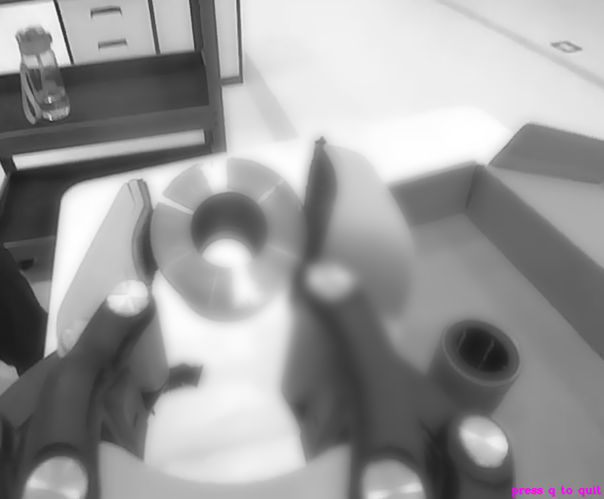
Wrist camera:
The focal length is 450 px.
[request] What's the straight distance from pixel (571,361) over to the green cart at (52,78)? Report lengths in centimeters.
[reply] roughly 111.0 cm
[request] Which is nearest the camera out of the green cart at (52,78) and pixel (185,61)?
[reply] the green cart at (52,78)
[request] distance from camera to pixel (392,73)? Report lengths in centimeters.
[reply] roughly 197.2 cm
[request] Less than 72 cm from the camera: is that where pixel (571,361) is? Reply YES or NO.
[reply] YES
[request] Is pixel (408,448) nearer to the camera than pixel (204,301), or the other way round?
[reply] pixel (408,448)
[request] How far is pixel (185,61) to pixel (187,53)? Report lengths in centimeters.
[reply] roughly 2.4 cm
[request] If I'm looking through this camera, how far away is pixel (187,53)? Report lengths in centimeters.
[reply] roughly 114.0 cm
